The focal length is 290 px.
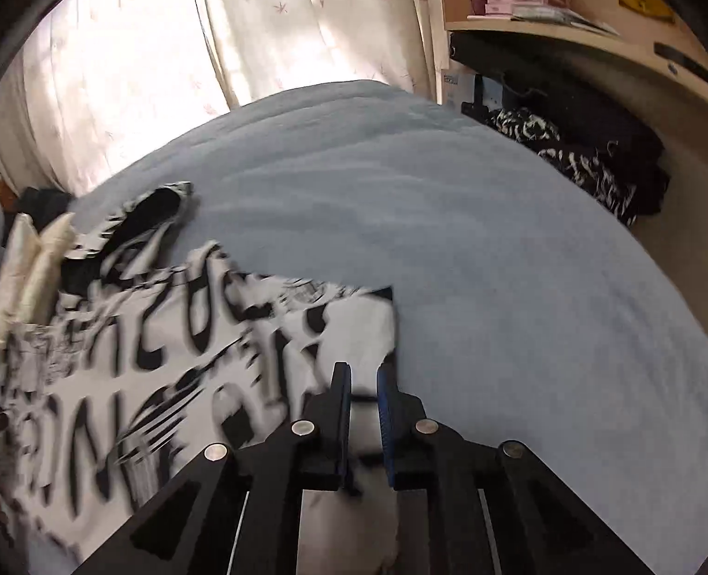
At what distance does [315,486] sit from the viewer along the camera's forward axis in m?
0.06

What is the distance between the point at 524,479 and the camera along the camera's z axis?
5.0 cm

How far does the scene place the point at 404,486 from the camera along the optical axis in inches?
2.58

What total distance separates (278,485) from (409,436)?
40 millimetres

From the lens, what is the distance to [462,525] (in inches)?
1.61

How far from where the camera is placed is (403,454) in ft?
0.23

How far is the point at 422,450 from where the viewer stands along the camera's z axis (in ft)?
0.23

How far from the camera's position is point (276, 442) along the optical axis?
0.225 ft

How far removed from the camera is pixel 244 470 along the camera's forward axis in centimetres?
6.1

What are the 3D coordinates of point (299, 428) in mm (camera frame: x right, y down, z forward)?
(-16, 41, 75)

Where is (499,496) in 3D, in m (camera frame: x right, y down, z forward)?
(0.038, 0.053, 0.052)
